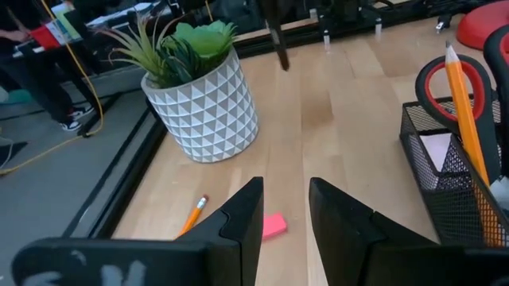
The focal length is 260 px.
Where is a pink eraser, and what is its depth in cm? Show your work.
Location: (274, 223)
Edges: (269, 216), (275, 235)
Size in pixels = √((275 - 269)² + (235 - 216)²) = 20 px
Real size ≈ 2.1 cm
Distance from the camera = focal length · real size / size in pixels = 260 · 2.1 / 20 = 27.3 cm
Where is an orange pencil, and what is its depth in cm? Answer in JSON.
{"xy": [199, 206], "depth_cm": 30.9}
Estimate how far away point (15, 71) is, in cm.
209.9
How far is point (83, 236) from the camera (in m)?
0.302
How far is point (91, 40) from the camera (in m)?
1.816
